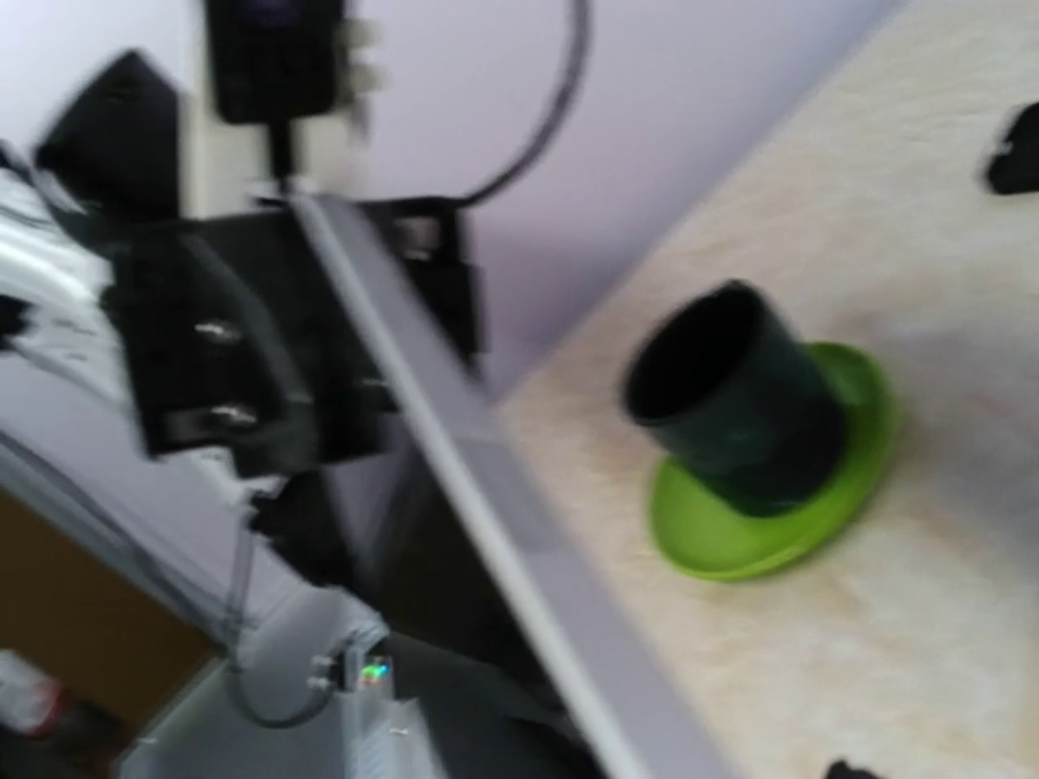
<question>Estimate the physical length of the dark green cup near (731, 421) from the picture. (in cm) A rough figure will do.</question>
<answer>I'd say 11 centimetres.</answer>
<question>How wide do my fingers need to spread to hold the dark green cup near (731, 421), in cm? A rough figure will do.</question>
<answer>Around 8 centimetres across.</answer>
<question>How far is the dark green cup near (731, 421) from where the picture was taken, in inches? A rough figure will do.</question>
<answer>Roughly 14 inches.</answer>
